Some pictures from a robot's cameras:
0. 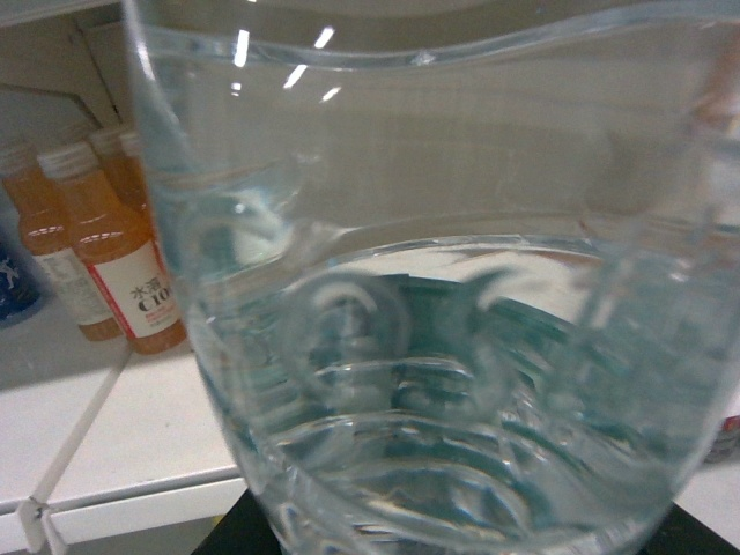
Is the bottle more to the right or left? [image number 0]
left
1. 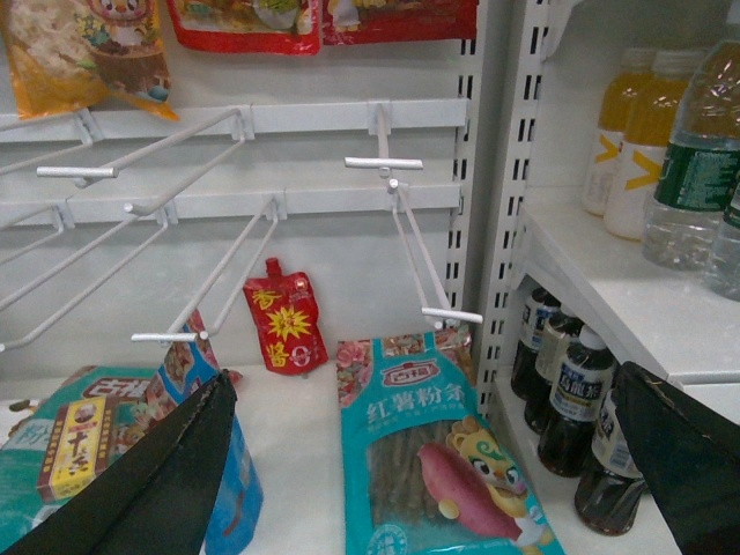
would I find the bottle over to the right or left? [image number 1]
right
